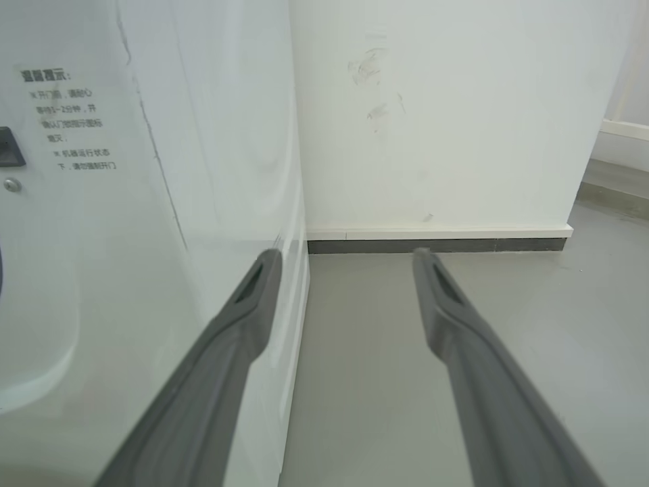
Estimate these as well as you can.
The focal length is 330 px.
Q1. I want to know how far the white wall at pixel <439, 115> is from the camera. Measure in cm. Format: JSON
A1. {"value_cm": 72.9}

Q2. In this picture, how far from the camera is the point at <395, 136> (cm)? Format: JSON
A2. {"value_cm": 76.2}

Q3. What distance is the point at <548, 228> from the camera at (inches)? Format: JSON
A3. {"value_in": 32.9}

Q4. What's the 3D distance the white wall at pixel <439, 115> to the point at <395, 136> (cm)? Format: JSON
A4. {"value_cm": 10.4}

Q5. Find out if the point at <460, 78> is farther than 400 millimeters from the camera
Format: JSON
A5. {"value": true}

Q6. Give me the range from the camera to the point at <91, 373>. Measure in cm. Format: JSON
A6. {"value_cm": 26.5}

